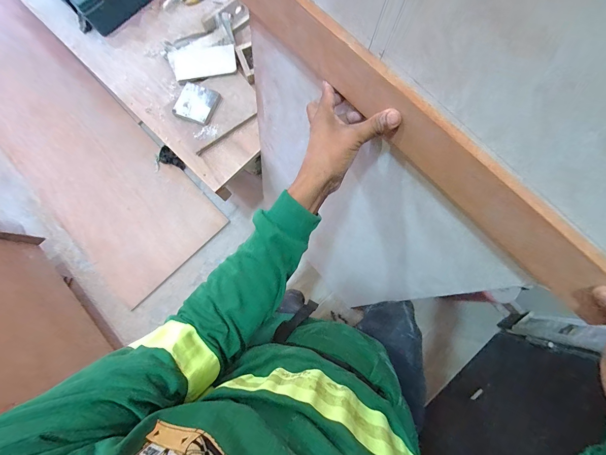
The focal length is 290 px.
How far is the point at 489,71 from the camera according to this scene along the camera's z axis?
0.264m

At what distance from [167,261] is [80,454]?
1.277 metres

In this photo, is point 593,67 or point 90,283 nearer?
point 593,67

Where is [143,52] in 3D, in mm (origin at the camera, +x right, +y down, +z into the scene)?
(-552, -606, 992)

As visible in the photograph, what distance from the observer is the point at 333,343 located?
412 millimetres

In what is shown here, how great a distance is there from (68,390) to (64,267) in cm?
145.6

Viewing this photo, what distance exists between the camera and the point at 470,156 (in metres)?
0.318

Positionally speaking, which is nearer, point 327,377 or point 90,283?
point 327,377

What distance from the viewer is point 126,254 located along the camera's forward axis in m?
1.400

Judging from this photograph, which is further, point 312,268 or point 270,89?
point 312,268

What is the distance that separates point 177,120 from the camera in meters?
0.900

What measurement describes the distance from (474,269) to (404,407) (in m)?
0.240

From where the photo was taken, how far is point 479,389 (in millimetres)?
1078

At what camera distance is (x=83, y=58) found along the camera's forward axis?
3.493ft

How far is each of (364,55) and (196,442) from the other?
423 mm

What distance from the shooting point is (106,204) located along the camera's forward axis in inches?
56.83

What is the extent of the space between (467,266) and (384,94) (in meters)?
0.306

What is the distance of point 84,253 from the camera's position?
4.679 ft

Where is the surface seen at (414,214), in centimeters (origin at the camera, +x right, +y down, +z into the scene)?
(19.2, -2.2, 49.4)

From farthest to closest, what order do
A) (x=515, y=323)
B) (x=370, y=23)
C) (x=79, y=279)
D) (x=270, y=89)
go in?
(x=79, y=279) > (x=515, y=323) > (x=270, y=89) > (x=370, y=23)

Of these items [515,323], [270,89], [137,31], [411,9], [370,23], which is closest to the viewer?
[411,9]

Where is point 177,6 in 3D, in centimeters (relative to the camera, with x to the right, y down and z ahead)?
(-45.7, -80.6, 104.6)

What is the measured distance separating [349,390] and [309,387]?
50 millimetres
